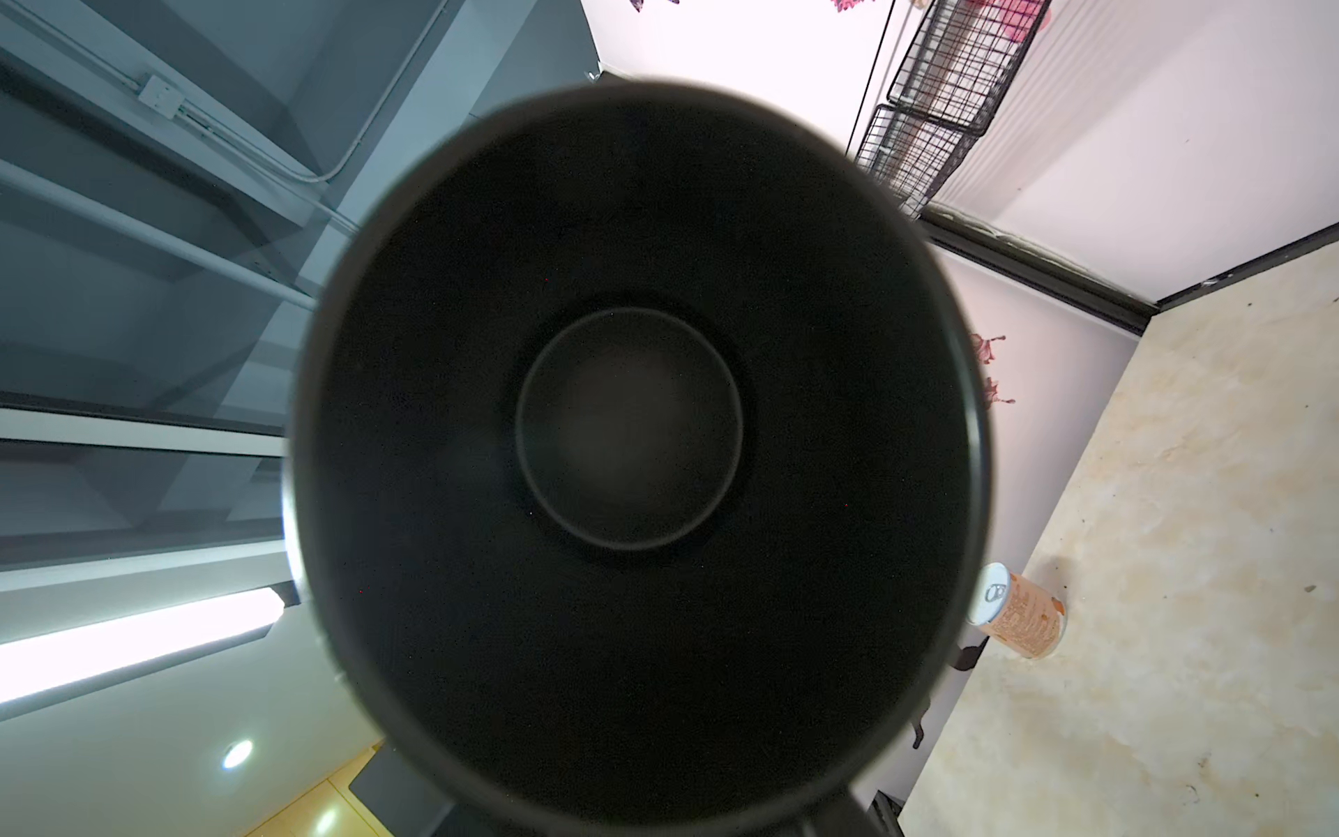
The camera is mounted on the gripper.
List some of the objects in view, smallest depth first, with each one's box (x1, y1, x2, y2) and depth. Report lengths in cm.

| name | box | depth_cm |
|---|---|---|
| orange canister | [967, 562, 1067, 658] | 50.4 |
| black wire basket | [856, 0, 1050, 217] | 50.9 |

